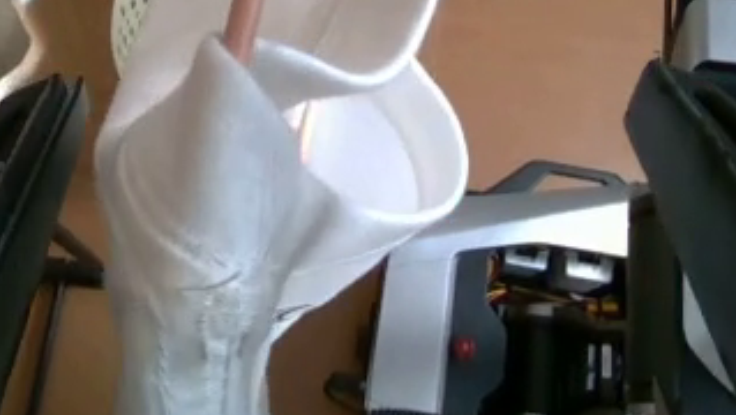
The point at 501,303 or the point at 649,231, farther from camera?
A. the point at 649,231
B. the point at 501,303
B

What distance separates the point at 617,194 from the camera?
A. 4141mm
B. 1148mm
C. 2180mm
B

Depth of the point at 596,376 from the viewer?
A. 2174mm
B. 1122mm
B

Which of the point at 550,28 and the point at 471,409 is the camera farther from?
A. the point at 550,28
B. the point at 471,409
A

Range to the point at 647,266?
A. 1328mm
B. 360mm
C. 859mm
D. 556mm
D

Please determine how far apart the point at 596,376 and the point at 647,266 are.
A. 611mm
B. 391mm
A

